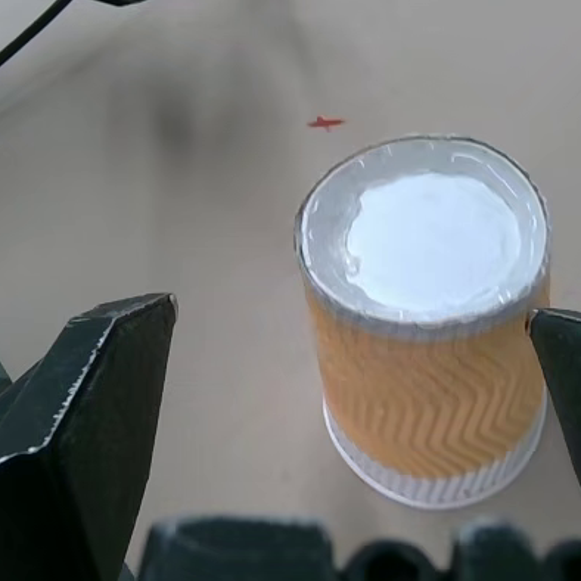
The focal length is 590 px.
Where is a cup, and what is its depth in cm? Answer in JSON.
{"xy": [423, 235], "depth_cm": 12.8}
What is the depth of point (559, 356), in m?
0.096
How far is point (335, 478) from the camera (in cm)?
17.6
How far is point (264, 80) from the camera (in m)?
0.300
